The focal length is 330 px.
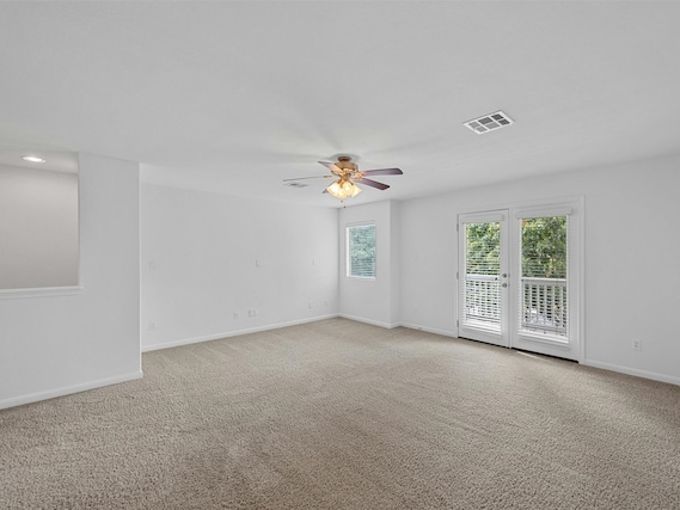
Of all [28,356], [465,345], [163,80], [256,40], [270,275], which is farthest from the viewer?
[270,275]

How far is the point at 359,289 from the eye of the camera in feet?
22.7

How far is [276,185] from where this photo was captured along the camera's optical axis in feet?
16.6

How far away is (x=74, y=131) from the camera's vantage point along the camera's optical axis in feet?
9.83

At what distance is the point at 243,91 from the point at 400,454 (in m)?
2.71

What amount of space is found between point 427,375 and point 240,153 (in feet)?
10.7

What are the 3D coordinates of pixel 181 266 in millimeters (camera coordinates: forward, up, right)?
(5291, -187, -2490)

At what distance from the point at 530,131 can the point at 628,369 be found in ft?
10.1

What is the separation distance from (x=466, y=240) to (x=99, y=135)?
490 cm

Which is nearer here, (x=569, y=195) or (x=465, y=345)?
(x=569, y=195)

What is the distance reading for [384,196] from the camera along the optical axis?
233 inches

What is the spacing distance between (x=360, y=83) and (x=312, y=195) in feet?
12.4

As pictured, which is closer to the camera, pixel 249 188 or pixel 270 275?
pixel 249 188

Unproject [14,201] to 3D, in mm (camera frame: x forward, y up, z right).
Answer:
(4291, 673, -4045)

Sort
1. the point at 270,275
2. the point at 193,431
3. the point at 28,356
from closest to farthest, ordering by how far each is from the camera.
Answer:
the point at 193,431
the point at 28,356
the point at 270,275

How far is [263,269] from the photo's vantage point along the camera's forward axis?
621cm

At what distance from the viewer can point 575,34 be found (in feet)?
5.14

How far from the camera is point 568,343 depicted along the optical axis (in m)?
4.17

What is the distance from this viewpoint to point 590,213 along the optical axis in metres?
3.94

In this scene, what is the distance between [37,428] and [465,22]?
13.7ft

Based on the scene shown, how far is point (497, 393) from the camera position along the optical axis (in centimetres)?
325

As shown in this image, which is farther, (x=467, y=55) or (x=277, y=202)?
(x=277, y=202)

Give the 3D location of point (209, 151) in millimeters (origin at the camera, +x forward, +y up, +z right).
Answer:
(3485, 1086, -1348)
